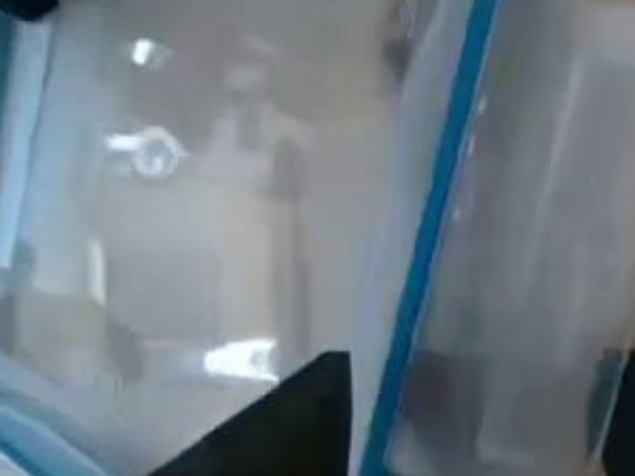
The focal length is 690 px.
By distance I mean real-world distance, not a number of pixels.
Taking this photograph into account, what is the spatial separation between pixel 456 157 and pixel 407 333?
30mm

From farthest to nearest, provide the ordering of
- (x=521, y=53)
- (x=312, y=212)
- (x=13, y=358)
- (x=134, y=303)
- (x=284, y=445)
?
1. (x=13, y=358)
2. (x=134, y=303)
3. (x=312, y=212)
4. (x=521, y=53)
5. (x=284, y=445)

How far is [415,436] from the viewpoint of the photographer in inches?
4.40

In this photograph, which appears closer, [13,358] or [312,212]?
[312,212]

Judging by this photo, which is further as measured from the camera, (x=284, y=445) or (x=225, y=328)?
(x=225, y=328)

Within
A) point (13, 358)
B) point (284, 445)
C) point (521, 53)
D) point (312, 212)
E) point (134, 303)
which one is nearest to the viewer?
point (284, 445)

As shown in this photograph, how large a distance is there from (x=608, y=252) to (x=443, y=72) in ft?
0.13

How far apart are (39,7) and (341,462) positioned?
0.513 ft

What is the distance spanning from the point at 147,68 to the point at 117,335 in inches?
2.50

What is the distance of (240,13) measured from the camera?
0.15 metres

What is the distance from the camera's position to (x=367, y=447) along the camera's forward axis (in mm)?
114

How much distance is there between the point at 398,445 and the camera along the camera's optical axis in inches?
4.47

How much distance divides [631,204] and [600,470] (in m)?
0.04

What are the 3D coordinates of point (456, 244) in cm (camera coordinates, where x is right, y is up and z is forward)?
(2.3, -0.1, 11.0)

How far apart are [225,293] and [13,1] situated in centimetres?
10.1

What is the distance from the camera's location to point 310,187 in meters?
0.13

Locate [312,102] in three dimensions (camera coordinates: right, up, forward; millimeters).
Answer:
(0, 26, 135)

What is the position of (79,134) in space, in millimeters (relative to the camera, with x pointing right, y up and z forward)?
(-59, 26, 185)

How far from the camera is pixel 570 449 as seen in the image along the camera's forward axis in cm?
9.7

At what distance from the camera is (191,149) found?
0.516 feet

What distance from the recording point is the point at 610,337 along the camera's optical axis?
0.09 meters

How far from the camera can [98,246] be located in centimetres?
17.7
